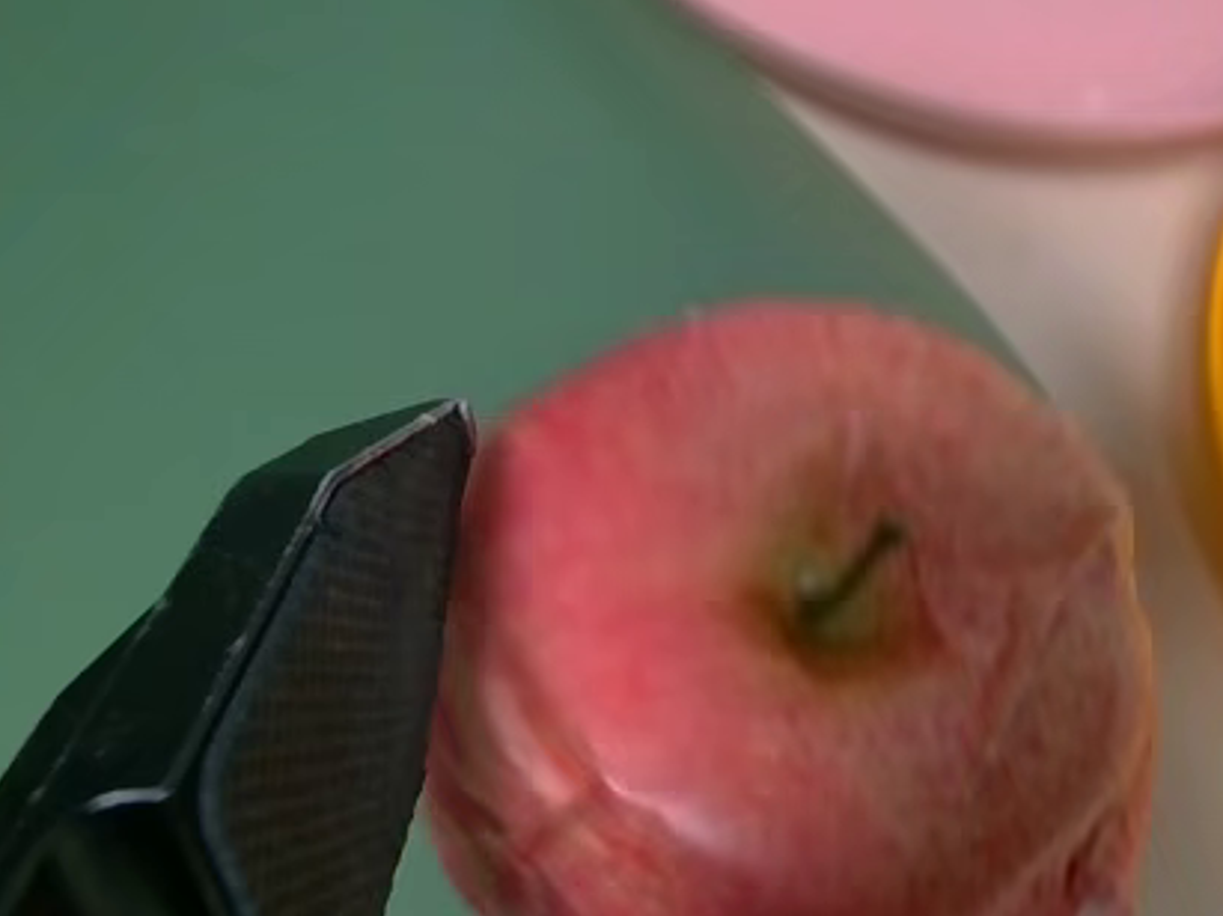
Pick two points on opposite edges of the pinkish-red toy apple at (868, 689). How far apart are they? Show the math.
Actual size ≈ 5.8 cm
Opposite edges: (444, 679), (1152, 697)
Size in the image = sqrt((1152 - 444)^2 + (697 - 679)^2) = 708 px
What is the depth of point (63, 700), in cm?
6.2
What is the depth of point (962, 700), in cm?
9.3
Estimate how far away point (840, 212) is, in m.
0.207
